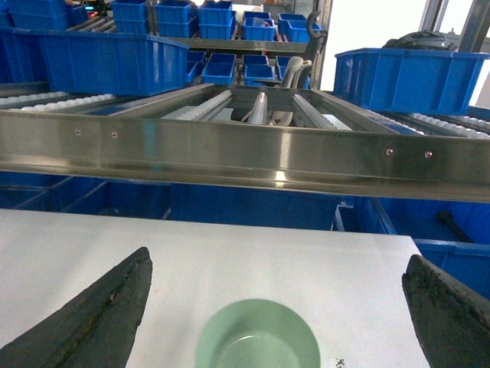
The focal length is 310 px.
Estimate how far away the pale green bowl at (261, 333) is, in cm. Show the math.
Actual size ~ 11.7 cm
Edges: (200, 333), (312, 333)
Size in pixels = 312 - 200 = 112 px
Distance from the camera = focal length * actual size / size in pixels = 310 * 11.7 / 112 = 32.4 cm
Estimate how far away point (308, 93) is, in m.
1.202
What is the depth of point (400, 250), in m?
0.505
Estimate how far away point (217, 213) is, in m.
0.811
